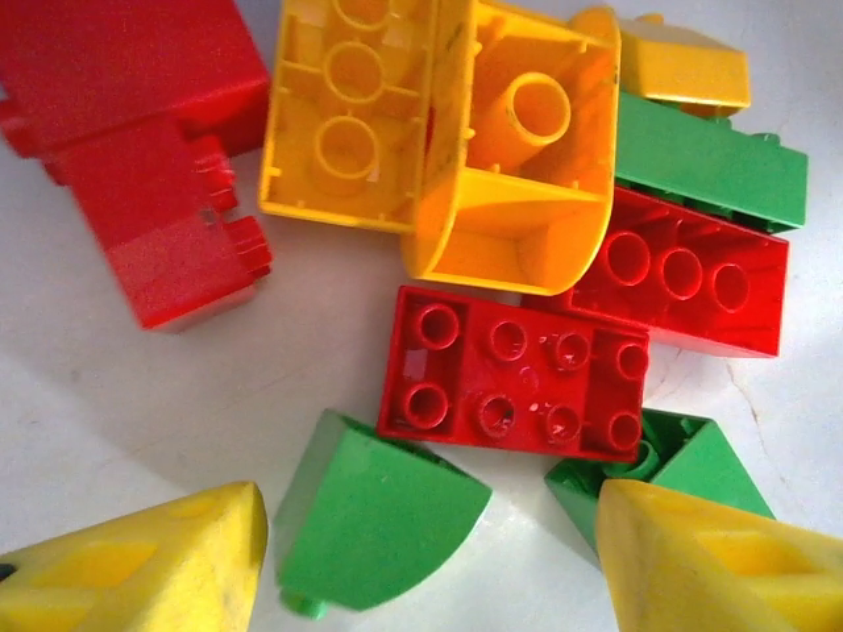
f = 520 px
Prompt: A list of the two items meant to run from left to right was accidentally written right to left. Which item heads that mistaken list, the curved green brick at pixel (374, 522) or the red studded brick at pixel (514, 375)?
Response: The red studded brick.

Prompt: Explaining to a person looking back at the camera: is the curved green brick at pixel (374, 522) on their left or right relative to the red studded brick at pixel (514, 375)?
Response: Right.

